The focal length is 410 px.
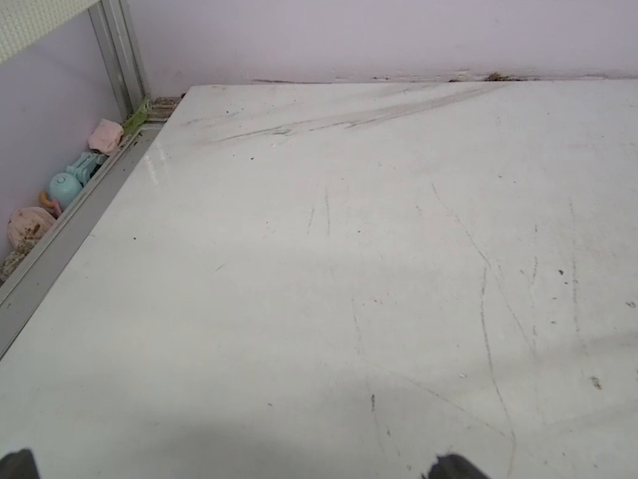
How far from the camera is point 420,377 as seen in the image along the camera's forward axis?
20.2 cm

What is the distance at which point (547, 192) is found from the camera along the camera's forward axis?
299 mm

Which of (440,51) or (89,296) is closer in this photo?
(89,296)

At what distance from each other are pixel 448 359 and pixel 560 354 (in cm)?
5.0

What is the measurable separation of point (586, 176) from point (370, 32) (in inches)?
8.53

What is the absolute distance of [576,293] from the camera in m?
0.24

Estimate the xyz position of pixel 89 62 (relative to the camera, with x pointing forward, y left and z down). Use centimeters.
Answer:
(41.6, 25.8, -18.6)

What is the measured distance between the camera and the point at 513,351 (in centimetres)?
21.3

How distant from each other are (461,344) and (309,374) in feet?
0.25

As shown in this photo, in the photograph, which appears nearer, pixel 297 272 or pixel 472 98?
pixel 297 272

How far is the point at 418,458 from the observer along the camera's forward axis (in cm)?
17.6

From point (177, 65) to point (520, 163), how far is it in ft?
1.17

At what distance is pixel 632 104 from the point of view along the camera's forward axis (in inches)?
15.04

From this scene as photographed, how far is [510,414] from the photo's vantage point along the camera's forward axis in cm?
19.1

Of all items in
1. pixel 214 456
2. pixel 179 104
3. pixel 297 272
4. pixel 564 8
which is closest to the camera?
pixel 214 456

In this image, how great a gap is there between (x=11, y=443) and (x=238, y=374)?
0.377 ft

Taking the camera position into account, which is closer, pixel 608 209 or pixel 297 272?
pixel 297 272

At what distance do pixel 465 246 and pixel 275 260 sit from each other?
113mm

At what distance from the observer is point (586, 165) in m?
0.32

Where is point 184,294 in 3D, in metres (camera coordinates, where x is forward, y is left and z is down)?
(0.235, 0.083, 0.031)

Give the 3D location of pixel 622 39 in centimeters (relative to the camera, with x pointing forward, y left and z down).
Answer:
(39.2, -24.1, -15.3)

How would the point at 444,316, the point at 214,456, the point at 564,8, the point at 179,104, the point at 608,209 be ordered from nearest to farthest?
the point at 214,456 → the point at 444,316 → the point at 608,209 → the point at 564,8 → the point at 179,104

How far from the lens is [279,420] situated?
0.18m
